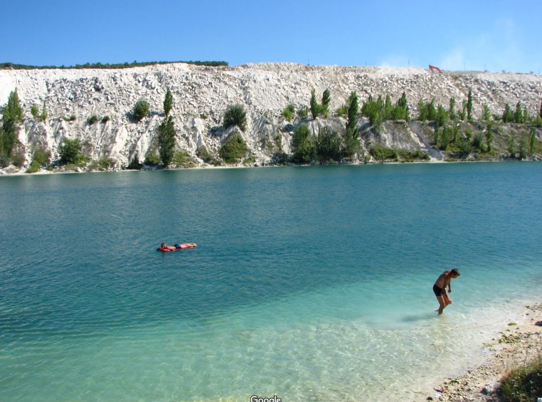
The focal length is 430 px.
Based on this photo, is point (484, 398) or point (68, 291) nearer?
point (484, 398)

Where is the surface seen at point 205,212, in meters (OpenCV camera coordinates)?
(-6.61, 1.17, 43.62)

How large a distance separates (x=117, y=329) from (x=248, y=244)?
13999mm

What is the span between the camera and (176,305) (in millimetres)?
19782

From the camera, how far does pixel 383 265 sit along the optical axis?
2512 cm

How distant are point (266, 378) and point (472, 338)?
7.71 meters

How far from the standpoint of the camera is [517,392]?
10778mm

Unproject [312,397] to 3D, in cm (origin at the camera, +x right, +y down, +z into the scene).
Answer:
(119, 561, 1238)

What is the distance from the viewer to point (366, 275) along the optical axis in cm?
2334

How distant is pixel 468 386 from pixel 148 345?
1077 centimetres

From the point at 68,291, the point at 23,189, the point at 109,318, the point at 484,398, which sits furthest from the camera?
the point at 23,189

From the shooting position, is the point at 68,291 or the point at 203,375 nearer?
the point at 203,375

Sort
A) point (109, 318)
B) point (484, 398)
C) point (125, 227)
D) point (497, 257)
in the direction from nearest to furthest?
point (484, 398)
point (109, 318)
point (497, 257)
point (125, 227)

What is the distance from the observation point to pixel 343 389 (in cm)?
1274

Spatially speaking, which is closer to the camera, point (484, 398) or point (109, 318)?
point (484, 398)

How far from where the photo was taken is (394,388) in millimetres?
12658

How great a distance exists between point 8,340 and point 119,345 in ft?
15.1

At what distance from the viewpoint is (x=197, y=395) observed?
12.8 metres

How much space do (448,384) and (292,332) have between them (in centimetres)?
595

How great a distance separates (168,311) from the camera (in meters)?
19.2

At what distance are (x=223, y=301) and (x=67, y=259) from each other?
44.7ft

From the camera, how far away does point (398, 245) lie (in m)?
29.5

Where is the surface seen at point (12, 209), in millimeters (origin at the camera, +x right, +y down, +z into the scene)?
(-28418, 983, 47331)
